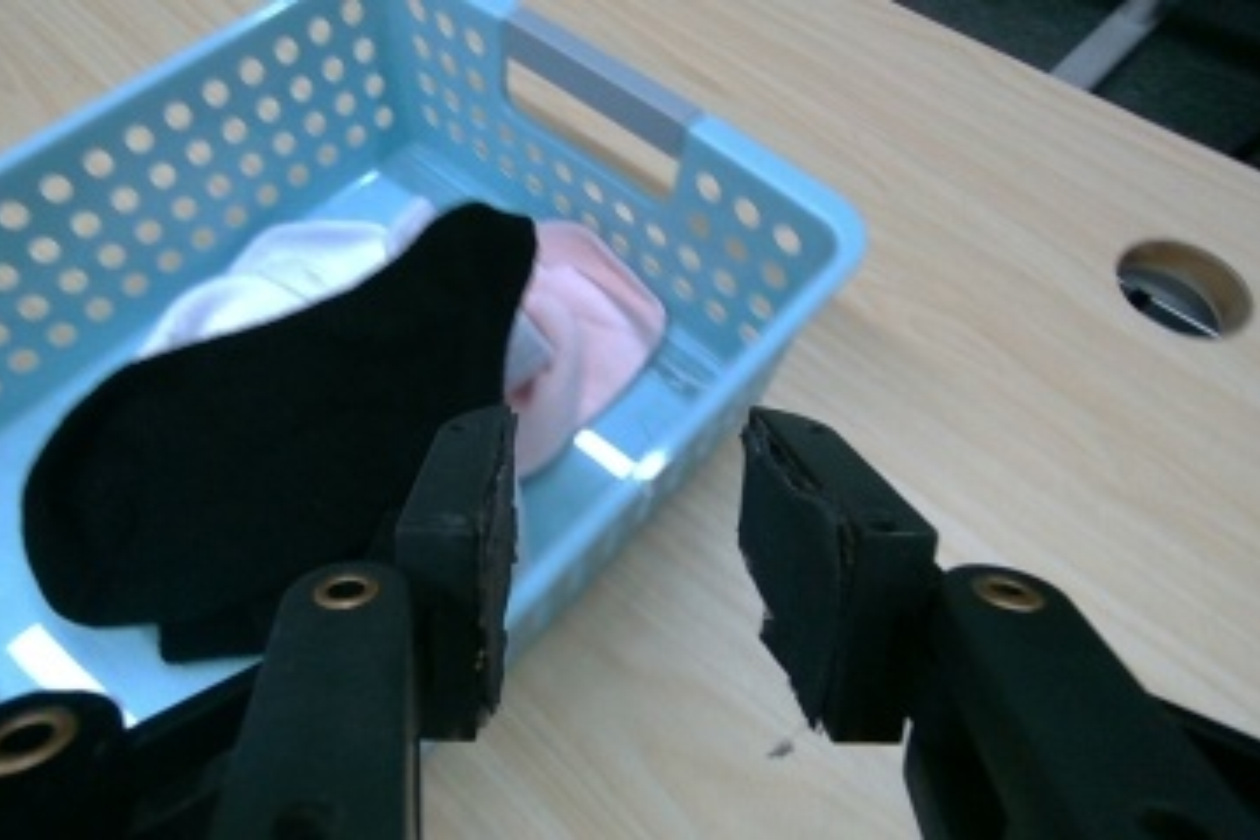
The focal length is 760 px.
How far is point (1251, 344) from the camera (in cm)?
28.6
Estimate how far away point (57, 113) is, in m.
0.36
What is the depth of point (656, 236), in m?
0.27
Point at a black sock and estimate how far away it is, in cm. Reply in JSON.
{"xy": [225, 467], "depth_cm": 22.8}
